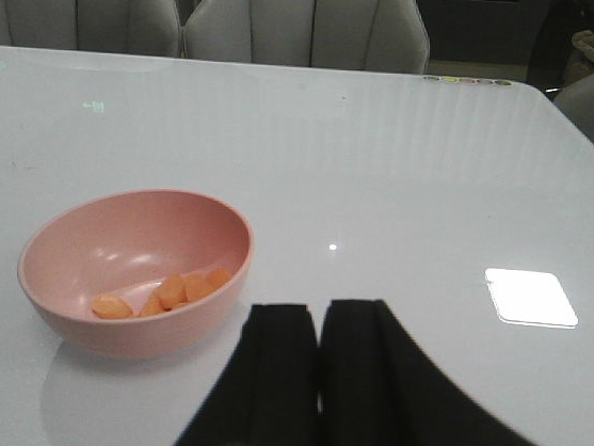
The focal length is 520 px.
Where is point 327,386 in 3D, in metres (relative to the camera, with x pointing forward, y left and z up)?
(0.082, -0.005, -0.025)

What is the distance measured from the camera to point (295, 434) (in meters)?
0.071

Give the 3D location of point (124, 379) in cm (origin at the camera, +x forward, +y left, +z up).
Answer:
(31.6, 10.1, -9.1)

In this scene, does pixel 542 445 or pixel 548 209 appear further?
pixel 548 209

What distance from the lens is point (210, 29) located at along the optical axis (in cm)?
101.9

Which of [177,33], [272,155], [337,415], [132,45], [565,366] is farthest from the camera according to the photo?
[132,45]

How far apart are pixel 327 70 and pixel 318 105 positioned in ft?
0.494

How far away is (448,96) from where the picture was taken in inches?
29.81

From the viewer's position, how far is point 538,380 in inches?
12.97

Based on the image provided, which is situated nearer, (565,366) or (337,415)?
(337,415)

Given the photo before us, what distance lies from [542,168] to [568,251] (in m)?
0.161

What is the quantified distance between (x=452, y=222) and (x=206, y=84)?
0.437 meters

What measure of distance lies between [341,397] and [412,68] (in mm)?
973

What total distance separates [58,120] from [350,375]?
2.067 ft

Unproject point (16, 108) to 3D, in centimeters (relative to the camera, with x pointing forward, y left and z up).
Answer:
(64.5, 34.1, 14.0)

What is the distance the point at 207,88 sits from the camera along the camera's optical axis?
0.740m

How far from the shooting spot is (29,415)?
293 mm

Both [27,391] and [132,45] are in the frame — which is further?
[132,45]

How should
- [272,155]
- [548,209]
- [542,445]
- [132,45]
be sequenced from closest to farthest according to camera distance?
[542,445]
[548,209]
[272,155]
[132,45]

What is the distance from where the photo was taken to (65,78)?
2.447 ft

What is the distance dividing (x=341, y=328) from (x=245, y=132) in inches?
21.40

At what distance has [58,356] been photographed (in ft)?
1.073

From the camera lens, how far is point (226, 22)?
40.76 inches
